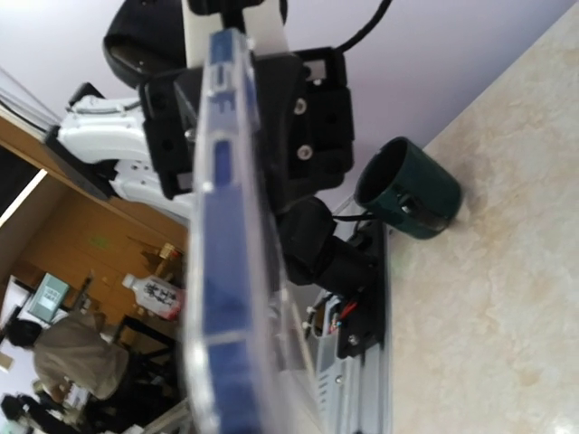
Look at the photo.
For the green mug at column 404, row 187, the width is 11.4 centimeters.
